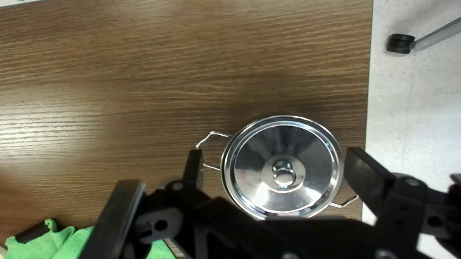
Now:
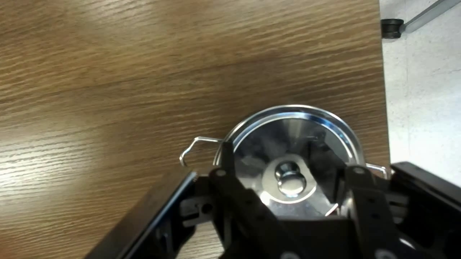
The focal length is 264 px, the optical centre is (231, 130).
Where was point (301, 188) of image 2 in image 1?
[291, 182]
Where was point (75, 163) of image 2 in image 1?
[108, 139]
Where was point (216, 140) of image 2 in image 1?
[227, 135]
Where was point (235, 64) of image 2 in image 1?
[249, 77]
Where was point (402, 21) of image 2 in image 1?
[413, 37]
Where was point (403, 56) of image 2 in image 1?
[409, 71]
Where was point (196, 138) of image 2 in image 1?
[211, 132]
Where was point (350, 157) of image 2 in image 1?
[333, 162]
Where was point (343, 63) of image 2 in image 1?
[336, 87]
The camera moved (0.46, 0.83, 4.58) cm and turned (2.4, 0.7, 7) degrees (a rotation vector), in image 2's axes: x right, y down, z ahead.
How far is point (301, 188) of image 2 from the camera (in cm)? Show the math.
In image 1: (291, 182)
Lens distortion: small
With the camera's turn undone = (291, 182) rotated by (-2.4, -0.7, -7) degrees = (295, 186)
Shift in x = 295 - 301 = -6 px, too small to triangulate
Depth by eye ≈ 17.3 cm
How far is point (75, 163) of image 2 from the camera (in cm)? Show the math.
In image 1: (108, 139)
Lens distortion: small
With the camera's turn undone = (108, 139) rotated by (-2.4, -0.7, -7) degrees = (106, 165)
Shift in x = 106 - 75 = 31 px
Pixels from centre = 106 - 231 = -125 px
Depth = (focal length * move right - pixels from centre * move ahead) / shift = (264 * 0.46 - (-125) * 4.58) / 31 = (121.44 - (-572.5)) / 31 = 693.94 / 31 = 22.4 cm
